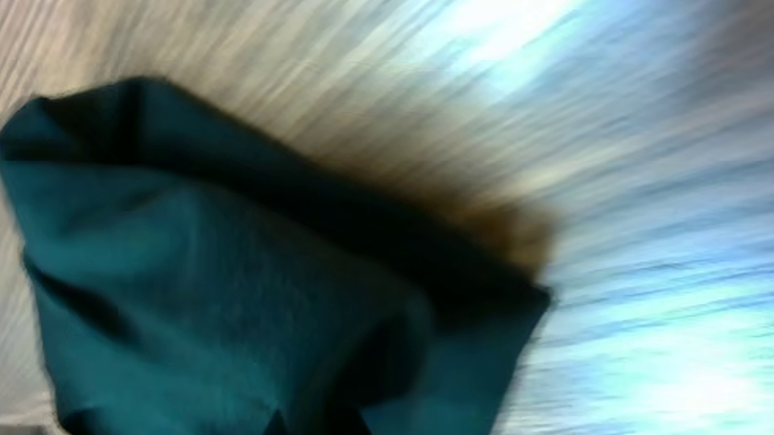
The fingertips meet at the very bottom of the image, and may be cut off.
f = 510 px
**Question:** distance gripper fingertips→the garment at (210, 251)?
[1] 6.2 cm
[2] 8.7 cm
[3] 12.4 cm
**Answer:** 1

